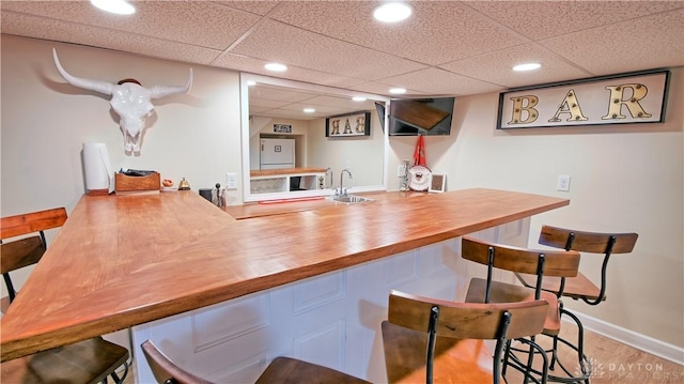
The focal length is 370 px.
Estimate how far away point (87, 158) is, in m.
1.977
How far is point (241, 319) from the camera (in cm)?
117.6
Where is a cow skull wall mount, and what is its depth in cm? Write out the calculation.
Position in the image: (126, 102)
Endpoints: (57, 70), (153, 112)
Size in pixels = √((153 − 57)² + (112 − 70)²) = 105 px
Physical size ≈ 59.9 cm
Depth = focal length × physical size / size in pixels = 370 × 59.9 / 105 = 211.1 cm
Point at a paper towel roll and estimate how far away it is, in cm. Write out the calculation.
Position in the image: (97, 168)
Endpoints: (92, 142), (102, 192)
Size in pixels = √((102 − 92)² + (192 − 142)²) = 51 px
Physical size ≈ 27.1 cm
Depth = focal length × physical size / size in pixels = 370 × 27.1 / 51 = 196.6 cm
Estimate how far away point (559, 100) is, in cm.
263.9
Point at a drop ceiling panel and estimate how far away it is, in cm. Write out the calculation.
Position in the image: (321, 54)
Endpoints: (239, 43), (423, 66)
Size in pixels = √((423 − 239)² + (66 − 43)²) = 185 px
Physical size ≈ 102.0 cm
Depth = focal length × physical size / size in pixels = 370 × 102.0 / 185 = 204.0 cm
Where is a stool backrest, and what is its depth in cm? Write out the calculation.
Position in the image: (521, 258)
Endpoints: (461, 248), (577, 266)
Size in pixels = √((577 − 461)² + (266 − 248)²) = 117 px
Physical size ≈ 43.2 cm
Depth = focal length × physical size / size in pixels = 370 × 43.2 / 117 = 136.6 cm
